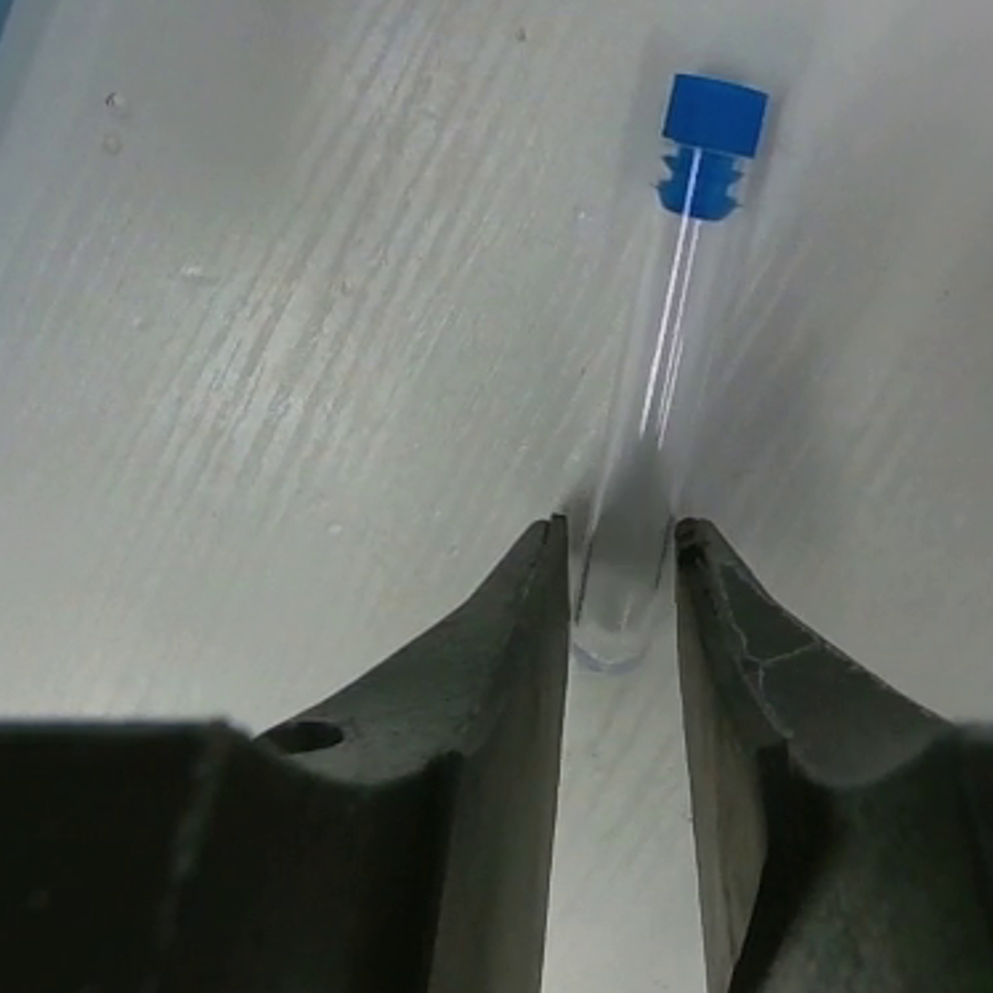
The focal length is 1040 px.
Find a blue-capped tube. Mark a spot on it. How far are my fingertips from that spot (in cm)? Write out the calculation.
Where the fingertips would meet: pixel (621, 540), depth: about 14.9 cm
Blue-capped tube: pixel (715, 120), depth: about 13.2 cm
Forward = object depth - fingertip depth = 13.2 - 14.9 = -1.7 cm
Right of the fingertips: about 1.2 cm
Down from the fingertips: about -5.5 cm
Straight-line distance = sqrt(forward^2 + right^2 + down^2) = sqrt((-1.7)^2 + 1.2^2 + (-5.5)^2) = 5.9 cm
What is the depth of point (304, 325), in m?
0.148
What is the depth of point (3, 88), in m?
0.142
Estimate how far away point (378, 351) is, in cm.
14.8
